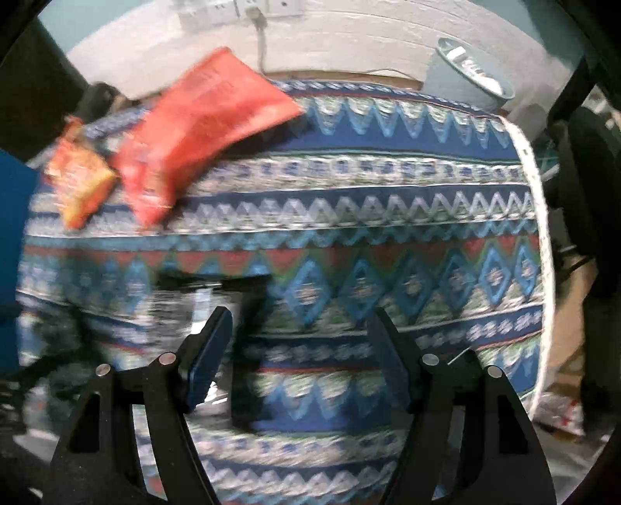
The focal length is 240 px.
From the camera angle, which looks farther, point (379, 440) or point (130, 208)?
point (130, 208)

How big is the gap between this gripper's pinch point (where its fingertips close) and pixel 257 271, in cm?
3.6

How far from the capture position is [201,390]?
66mm

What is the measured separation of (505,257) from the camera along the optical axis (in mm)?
114

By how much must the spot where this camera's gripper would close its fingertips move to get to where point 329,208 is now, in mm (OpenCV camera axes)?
(15, -60, 0)

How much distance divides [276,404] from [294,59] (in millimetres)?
764

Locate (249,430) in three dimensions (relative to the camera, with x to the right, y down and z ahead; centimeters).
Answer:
(-3.1, 10.9, 11.3)

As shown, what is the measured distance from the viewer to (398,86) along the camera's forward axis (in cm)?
58.0

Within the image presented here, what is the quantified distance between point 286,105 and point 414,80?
2.337ft

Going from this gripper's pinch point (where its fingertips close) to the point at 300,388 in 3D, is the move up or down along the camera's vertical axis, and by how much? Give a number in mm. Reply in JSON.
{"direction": "down", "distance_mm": 39}

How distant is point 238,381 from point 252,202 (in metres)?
0.10

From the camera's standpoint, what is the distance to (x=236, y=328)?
0.13 meters

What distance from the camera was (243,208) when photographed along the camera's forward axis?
5.22 inches

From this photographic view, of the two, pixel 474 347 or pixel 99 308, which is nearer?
pixel 474 347

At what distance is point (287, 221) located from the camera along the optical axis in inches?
5.13

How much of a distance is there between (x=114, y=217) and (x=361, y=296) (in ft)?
0.60

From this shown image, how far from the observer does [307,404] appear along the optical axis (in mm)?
115

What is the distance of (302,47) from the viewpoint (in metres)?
0.49

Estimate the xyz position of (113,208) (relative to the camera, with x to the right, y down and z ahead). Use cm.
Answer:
(-14.4, -3.3, 14.1)

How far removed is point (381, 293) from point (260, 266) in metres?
0.07

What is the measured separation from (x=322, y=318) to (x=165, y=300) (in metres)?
0.10

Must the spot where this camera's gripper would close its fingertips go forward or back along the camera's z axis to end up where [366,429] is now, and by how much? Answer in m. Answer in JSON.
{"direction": "back", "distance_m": 0.021}

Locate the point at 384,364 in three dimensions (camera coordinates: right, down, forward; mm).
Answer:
(33, 44, 82)

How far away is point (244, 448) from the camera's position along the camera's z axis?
0.363ft
